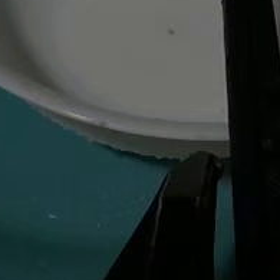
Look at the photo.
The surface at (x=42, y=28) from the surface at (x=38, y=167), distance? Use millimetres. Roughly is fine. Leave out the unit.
46
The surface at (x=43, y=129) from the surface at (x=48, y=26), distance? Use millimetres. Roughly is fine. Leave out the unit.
35
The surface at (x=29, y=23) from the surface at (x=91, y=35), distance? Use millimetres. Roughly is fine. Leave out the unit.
19
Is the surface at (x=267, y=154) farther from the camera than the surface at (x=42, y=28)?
No
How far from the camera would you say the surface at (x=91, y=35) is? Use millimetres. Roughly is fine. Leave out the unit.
195
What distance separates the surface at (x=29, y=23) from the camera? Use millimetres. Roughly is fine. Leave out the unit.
191
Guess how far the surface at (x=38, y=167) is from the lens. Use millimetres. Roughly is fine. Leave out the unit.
177
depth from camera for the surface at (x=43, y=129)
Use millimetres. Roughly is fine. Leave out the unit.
183
